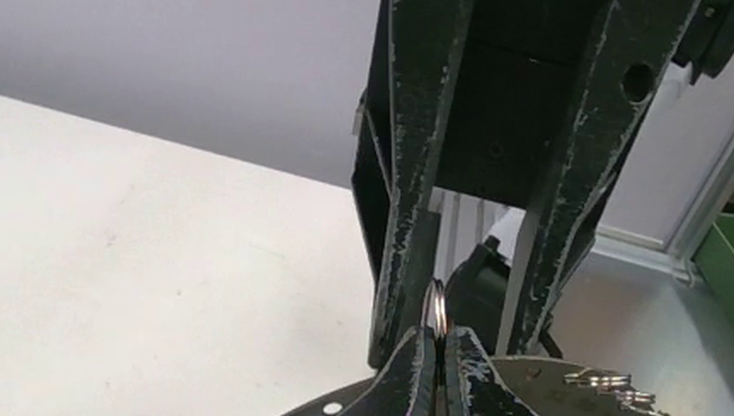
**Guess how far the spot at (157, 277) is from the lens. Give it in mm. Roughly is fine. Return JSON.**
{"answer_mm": 677}

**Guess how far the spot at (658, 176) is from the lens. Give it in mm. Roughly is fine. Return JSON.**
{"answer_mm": 826}

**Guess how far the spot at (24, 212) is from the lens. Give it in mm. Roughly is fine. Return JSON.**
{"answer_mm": 710}

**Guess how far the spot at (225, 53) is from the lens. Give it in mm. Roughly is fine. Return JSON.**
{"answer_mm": 836}

